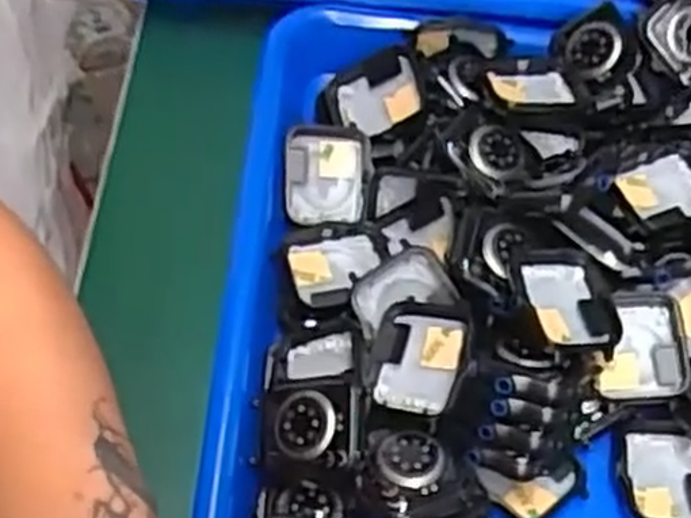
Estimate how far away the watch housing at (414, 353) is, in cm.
35.8
